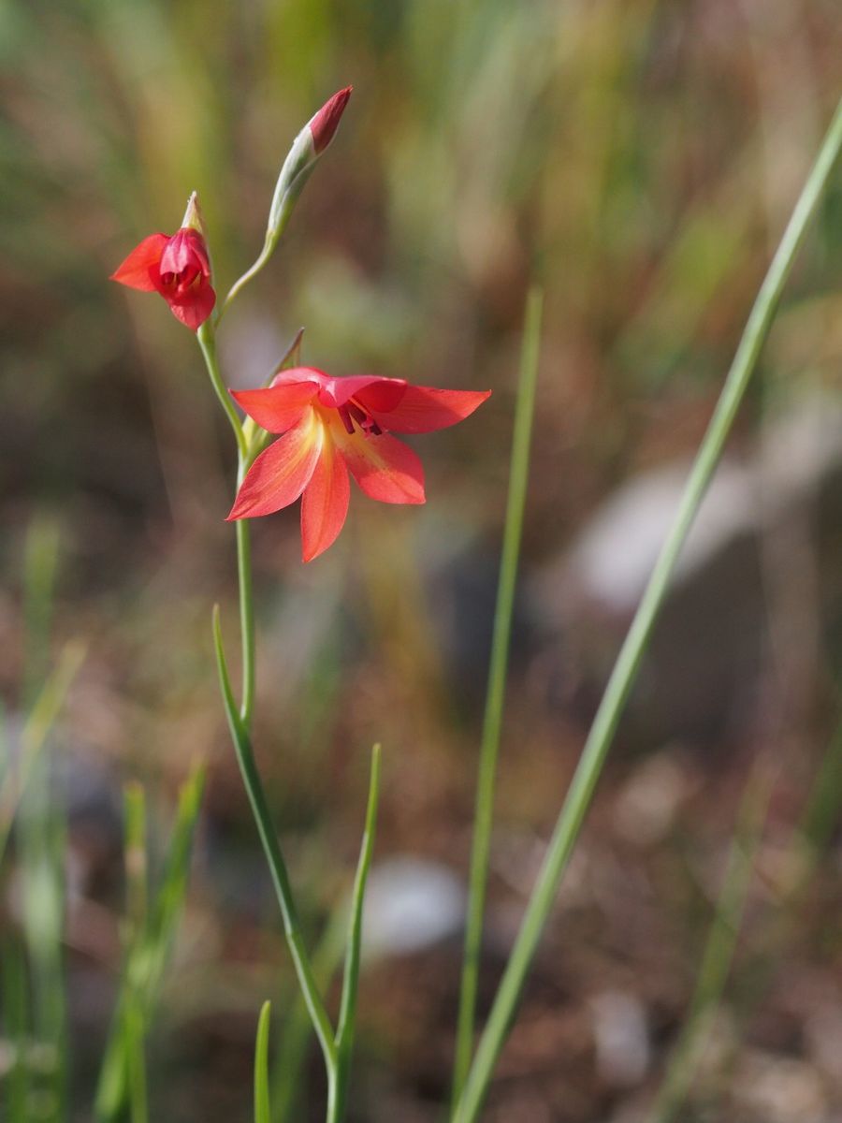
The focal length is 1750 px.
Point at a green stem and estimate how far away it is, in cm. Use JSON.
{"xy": [498, 689], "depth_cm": 32.0}
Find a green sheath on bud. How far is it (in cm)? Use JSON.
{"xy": [296, 179], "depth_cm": 27.0}
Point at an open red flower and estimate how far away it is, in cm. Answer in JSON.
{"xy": [341, 444], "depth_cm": 27.8}
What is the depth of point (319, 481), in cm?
27.3
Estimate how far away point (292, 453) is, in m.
0.272
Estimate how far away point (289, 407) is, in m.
0.267
